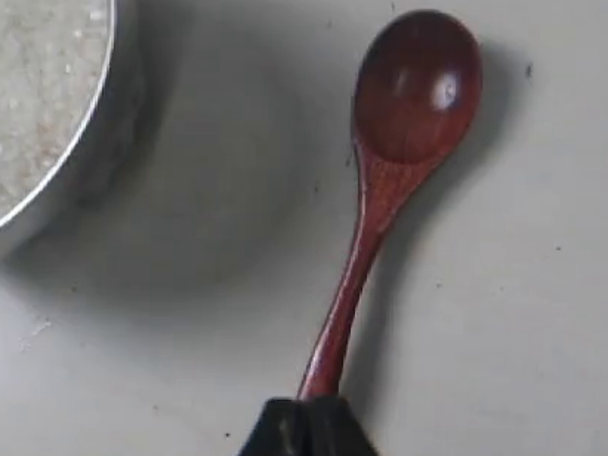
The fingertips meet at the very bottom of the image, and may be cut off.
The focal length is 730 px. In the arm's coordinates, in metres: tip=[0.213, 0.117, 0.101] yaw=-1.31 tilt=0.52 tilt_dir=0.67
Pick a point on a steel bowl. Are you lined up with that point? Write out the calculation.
Steel bowl: at (102, 138)
Going straight down, the gripper lands at: (385, 398)
Error right in the image ~ -0.074 m
Error up in the image ~ 0.073 m
Image right, in the arm's axes = (cos(yaw), sin(yaw)) = (cos(-1.31), sin(-1.31)) = (0.258, -0.966)
Image up, in the arm's axes = (-sin(yaw), cos(yaw)) = (0.966, 0.258)
Move = error right * image right + error up * image up = -0.074 * (0.258, -0.966) + 0.073 * (0.966, 0.258) = (0.051, 0.090) m
Goal = tip + move = (0.213, 0.117) + (0.051, 0.090) = (0.264, 0.207) m
Distance to move = sqrt(0.051**2 + 0.090**2) = 0.103 m
Lined up (within 0.02 m)? 0.103 >= 0.02, so no
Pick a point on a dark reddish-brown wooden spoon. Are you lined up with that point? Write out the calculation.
Dark reddish-brown wooden spoon: at (419, 89)
Going straight down, the gripper lands at: (385, 398)
Error right in the image ~ 0.012 m
Error up in the image ~ 0.099 m
Image right, in the arm's axes = (cos(yaw), sin(yaw)) = (cos(-1.31), sin(-1.31)) = (0.258, -0.966)
Image up, in the arm's axes = (-sin(yaw), cos(yaw)) = (0.966, 0.258)
Move = error right * image right + error up * image up = 0.012 * (0.258, -0.966) + 0.099 * (0.966, 0.258) = (0.099, 0.014) m
Goal = tip + move = (0.213, 0.117) + (0.099, 0.014) = (0.312, 0.131) m
Distance to move = sqrt(0.099**2 + 0.014**2) = 0.100 m
Lined up (within 0.02 m)? 0.100 >= 0.02, so no
